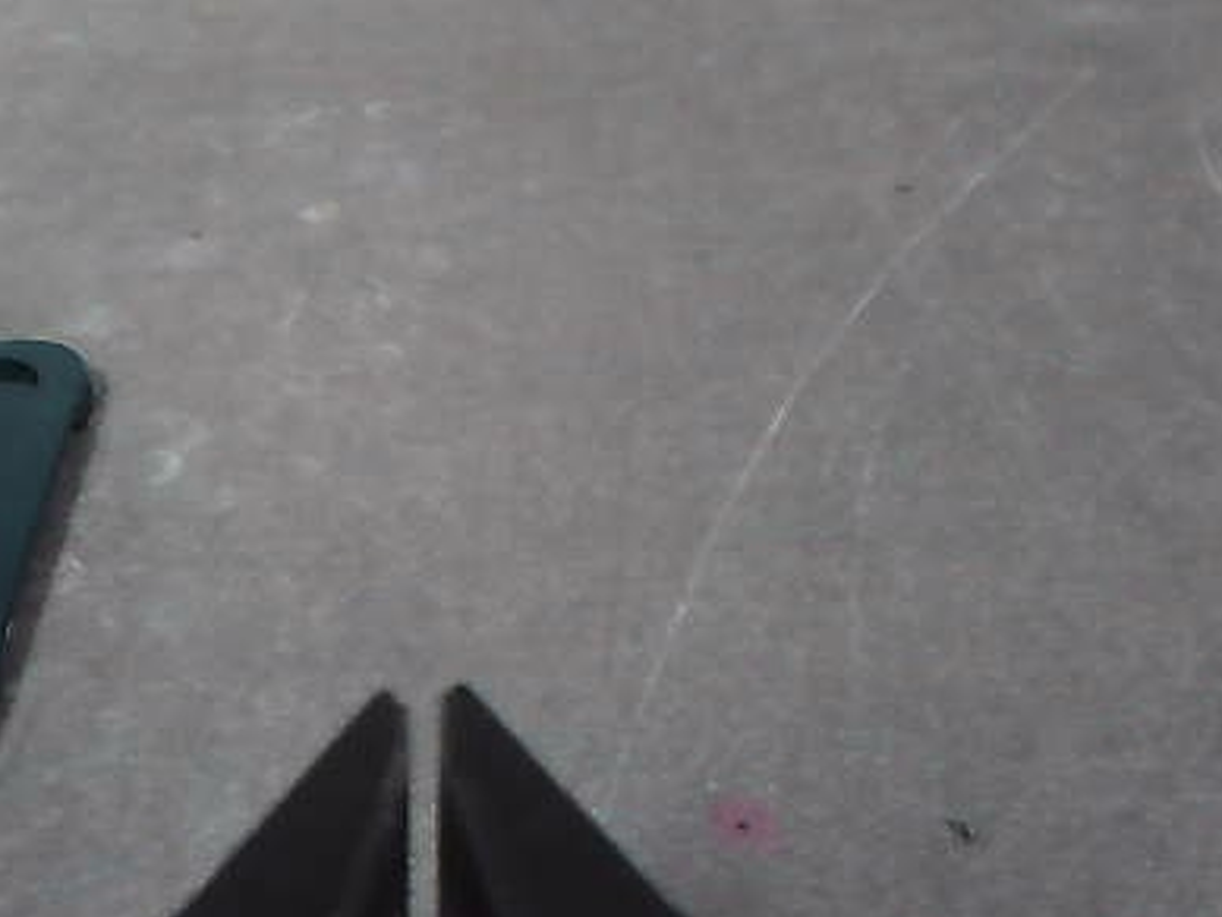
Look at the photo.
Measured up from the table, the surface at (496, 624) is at 0 mm.
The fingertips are 113 mm off the table.
